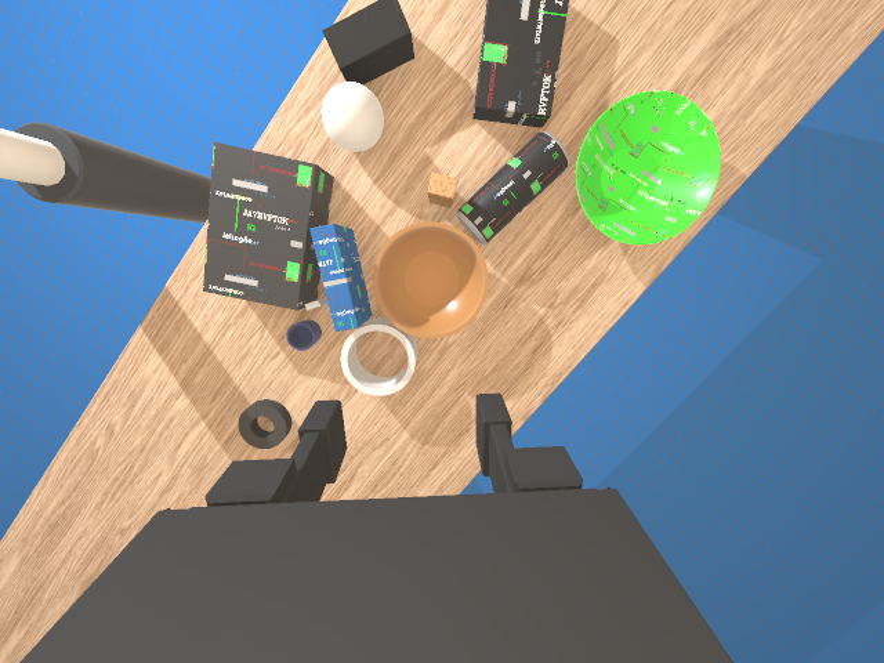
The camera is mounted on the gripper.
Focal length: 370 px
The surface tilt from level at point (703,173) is 45 deg.
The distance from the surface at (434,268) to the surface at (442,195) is 10.6 centimeters.
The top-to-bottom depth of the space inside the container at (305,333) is 2.6 centimeters.
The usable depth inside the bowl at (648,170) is 4.1 centimeters.
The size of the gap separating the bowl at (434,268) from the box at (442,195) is 2.5 centimeters.
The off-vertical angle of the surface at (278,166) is 90 deg.
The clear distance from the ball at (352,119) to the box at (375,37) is 0.7 centimeters.
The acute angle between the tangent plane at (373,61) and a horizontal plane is 90 deg.
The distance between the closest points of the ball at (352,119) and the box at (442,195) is 7.7 centimeters.
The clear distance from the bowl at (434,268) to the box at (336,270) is 2.0 centimeters.
